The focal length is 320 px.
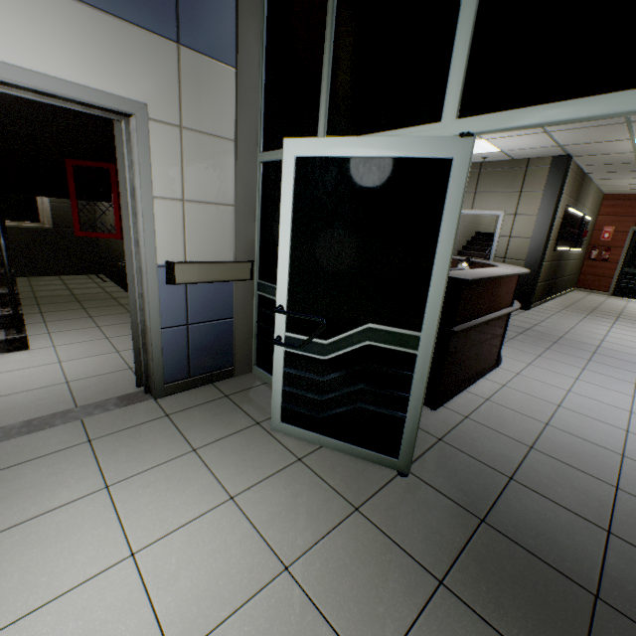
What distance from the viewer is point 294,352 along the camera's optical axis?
218cm

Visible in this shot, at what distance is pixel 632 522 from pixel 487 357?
1.91m

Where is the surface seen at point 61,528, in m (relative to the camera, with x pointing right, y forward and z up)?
(-1.25, 1.55, -1.02)

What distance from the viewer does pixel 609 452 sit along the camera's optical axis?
8.14 feet

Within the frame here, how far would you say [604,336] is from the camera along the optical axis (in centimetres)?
578

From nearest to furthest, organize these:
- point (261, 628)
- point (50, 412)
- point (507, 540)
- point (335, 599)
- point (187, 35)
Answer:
1. point (261, 628)
2. point (335, 599)
3. point (507, 540)
4. point (187, 35)
5. point (50, 412)

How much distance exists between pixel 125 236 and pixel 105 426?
1.42 m

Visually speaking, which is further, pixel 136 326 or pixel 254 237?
pixel 254 237

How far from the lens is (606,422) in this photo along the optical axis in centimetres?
290

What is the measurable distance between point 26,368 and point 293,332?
2.74 metres

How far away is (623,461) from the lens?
2.39 meters

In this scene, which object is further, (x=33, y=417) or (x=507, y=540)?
(x=33, y=417)

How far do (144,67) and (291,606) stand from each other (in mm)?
3088

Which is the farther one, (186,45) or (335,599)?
(186,45)

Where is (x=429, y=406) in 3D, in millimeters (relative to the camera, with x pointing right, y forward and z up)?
(1005, 2859, -800)

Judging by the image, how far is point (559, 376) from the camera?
3.85 metres

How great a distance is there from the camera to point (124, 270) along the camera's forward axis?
19.5ft

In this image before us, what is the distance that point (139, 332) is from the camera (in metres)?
2.60

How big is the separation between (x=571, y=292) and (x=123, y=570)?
1362cm

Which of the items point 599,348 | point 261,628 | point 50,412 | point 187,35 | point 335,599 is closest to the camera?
point 261,628

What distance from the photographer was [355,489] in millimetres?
1926

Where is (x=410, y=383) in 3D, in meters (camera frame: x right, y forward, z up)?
(0.56, 1.93, -0.39)

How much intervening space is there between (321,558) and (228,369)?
6.33 ft
